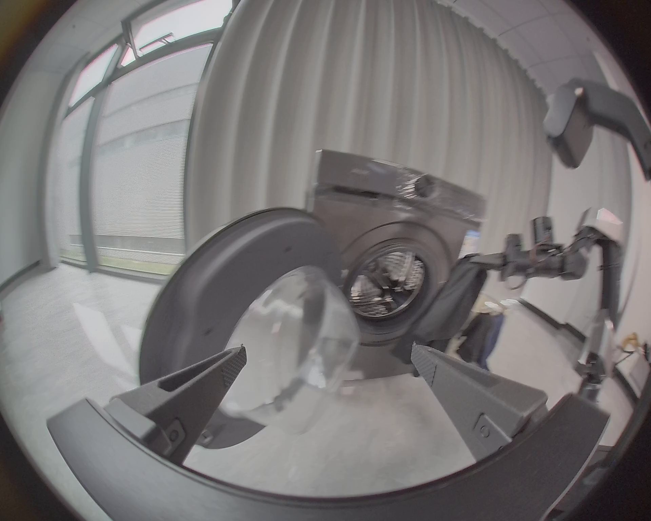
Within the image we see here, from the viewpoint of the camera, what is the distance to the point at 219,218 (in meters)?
0.86

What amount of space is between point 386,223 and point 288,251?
0.32 metres

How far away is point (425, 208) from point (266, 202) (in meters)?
0.74

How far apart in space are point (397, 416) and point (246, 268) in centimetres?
78.2

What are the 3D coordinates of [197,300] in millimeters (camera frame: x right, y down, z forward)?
(-108, 35, 127)

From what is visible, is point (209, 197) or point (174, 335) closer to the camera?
point (174, 335)

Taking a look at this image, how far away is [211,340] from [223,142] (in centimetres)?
98.3

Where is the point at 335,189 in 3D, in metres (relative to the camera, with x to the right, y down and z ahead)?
(0.024, -0.171, 0.408)

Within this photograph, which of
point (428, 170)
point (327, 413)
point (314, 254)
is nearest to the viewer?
point (314, 254)

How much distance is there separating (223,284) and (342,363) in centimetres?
32.0

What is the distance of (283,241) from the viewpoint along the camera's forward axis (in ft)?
0.67

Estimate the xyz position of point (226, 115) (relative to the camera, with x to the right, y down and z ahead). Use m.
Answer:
(-0.507, -0.739, 0.668)

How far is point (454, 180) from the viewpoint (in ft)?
3.05

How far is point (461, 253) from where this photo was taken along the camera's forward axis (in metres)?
0.50

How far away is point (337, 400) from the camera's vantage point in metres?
0.58

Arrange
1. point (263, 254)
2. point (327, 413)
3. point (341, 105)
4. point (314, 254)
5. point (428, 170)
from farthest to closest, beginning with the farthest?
point (428, 170)
point (341, 105)
point (327, 413)
point (314, 254)
point (263, 254)

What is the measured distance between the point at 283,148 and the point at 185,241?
770 millimetres

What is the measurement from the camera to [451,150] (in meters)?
0.84

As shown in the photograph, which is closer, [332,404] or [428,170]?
[332,404]

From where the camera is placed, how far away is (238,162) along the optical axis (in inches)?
30.34

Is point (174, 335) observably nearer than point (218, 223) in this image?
Yes

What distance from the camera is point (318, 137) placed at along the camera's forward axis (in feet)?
2.53

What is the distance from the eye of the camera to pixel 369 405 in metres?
0.56
